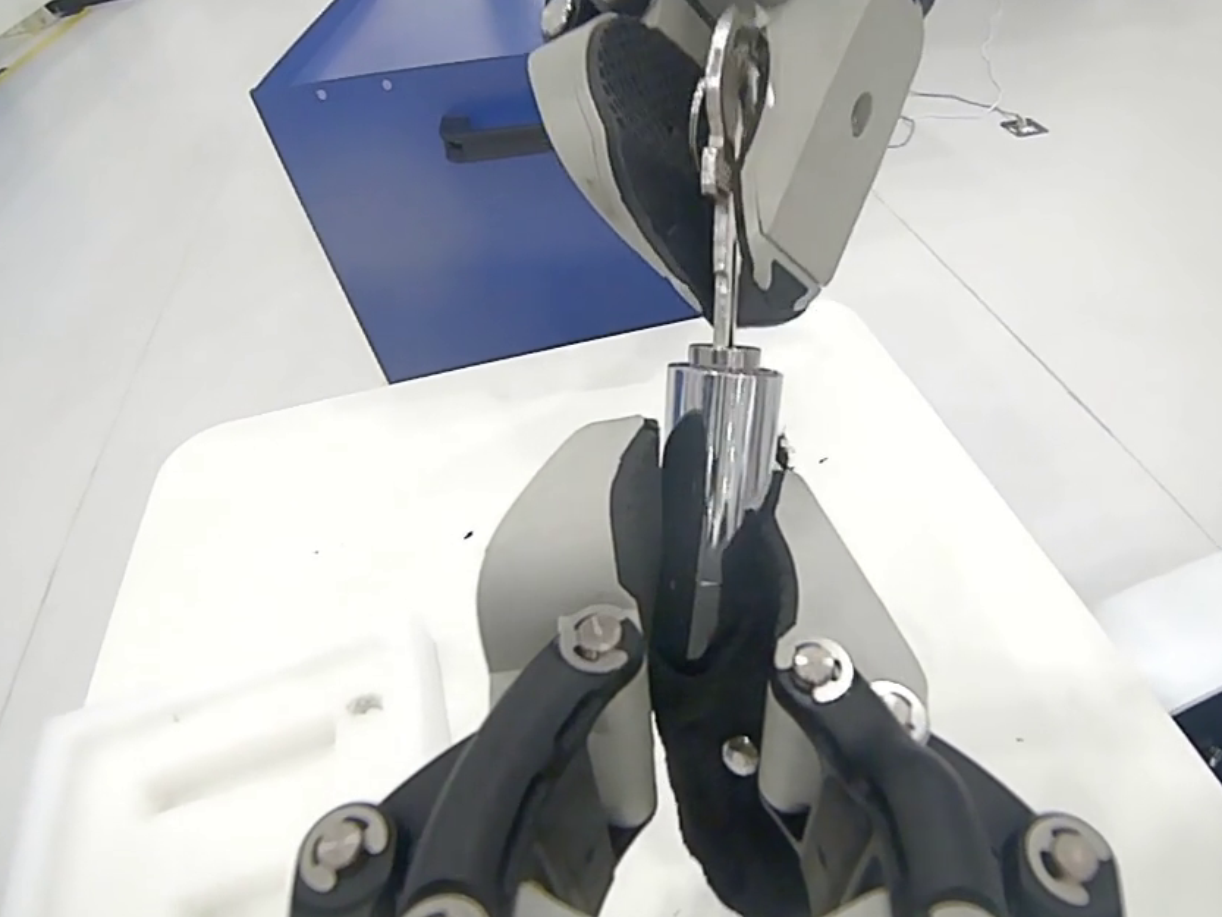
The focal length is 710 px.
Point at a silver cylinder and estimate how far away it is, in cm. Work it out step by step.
Position in the image: (723, 386)
Edges: (712, 638), (726, 348)
Span in the image = sqrt((726 - 712)**2 + (638 - 348)**2) = 290 px
Physical span ~ 4.8 cm
Depth = focal length * physical span / span in the image = 710 * 4.8 / 290 = 11.8 cm
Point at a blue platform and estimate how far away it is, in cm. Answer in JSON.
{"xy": [456, 263], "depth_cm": 62.2}
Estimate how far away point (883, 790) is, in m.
0.076
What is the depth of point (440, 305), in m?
0.647
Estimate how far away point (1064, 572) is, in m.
1.154
